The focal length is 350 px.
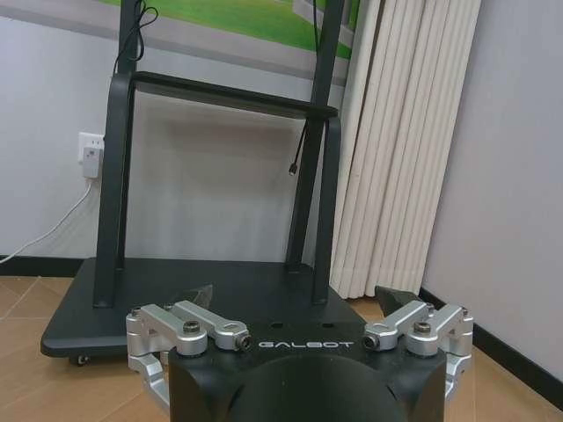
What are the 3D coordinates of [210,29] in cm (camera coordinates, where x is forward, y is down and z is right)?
(97.5, -52.5, -19.0)

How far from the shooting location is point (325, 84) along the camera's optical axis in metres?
0.981

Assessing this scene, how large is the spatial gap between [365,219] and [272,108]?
0.452 metres

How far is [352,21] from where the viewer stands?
1068 millimetres

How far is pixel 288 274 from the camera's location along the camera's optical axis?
107.9 centimetres

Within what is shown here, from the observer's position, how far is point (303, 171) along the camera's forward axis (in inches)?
40.69

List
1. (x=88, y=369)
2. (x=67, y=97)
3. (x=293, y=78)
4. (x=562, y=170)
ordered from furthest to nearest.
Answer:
(x=293, y=78), (x=67, y=97), (x=562, y=170), (x=88, y=369)

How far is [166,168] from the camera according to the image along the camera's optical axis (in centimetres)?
103.5

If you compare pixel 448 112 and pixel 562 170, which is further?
pixel 448 112

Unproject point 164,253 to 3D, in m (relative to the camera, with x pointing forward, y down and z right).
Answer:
(1.088, 0.128, -0.356)

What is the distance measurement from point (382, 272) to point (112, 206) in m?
0.841

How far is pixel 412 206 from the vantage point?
3.662ft

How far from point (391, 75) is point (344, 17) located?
0.252 m

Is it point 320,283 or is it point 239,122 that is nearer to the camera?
point 320,283

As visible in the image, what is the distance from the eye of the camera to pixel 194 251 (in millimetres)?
1115

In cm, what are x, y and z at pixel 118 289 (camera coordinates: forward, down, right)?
(82.4, 18.5, -38.3)

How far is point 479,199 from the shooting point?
3.365 ft

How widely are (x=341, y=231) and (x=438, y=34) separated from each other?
2.126ft

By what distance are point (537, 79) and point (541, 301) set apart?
22.37 inches

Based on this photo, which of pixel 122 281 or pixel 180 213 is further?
pixel 180 213

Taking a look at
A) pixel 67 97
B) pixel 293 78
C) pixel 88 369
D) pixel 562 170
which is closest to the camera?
pixel 88 369

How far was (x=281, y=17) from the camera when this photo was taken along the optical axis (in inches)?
40.03

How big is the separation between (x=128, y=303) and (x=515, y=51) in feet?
3.946
